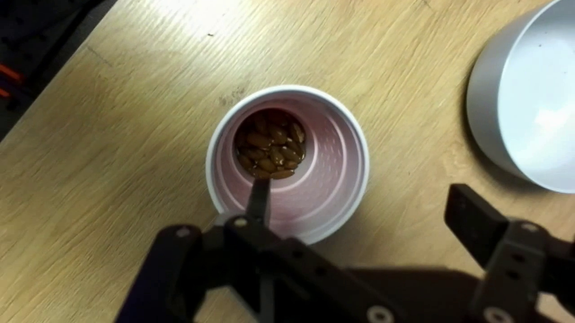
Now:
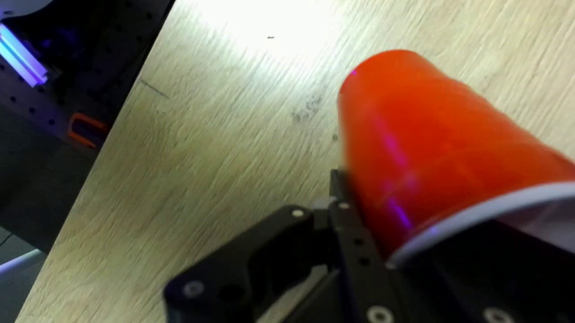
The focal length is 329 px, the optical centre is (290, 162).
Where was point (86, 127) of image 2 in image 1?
[2, 75]
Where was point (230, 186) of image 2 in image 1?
[160, 149]
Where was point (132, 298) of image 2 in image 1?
[50, 240]
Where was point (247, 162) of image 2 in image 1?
[177, 131]
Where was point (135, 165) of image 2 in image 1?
[70, 119]
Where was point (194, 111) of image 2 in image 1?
[135, 81]
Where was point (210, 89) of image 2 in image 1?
[152, 65]
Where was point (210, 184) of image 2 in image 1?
[141, 145]
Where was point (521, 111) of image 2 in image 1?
[375, 122]
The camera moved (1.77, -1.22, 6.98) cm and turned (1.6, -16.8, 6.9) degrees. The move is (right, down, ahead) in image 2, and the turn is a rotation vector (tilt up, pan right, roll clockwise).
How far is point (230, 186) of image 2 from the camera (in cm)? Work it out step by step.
Match in image 1: (160, 149)
Lens distortion: small
Without the rotation = (160, 149) rotated by (-1.6, 16.8, -6.9) degrees = (262, 168)
Disparity in x = 262 − 230 = 32 px
Pixels from centre = 262 − 290 = -28 px
Depth = (focal length × move right − pixels from centre × move ahead) ÷ disparity = (329 × 1.77 − (-28) × 6.98) ÷ 32 = (582.33 − (-195.44)) ÷ 32 = 777.77 ÷ 32 = 24.3 cm
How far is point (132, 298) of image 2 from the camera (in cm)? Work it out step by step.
Match in image 1: (50, 240)
Lens distortion: small
Without the rotation = (50, 240) rotated by (-1.6, 16.8, -6.9) degrees = (183, 257)
Disparity in x = 183 − 132 = 51 px
Pixels from centre = 183 − 290 = -107 px
Depth = (focal length × move right − pixels from centre × move ahead) ÷ disparity = (329 × 1.77 − (-107) × 6.98) ÷ 51 = (582.33 − (-746.86)) ÷ 51 = 1329.19 ÷ 51 = 26.1 cm
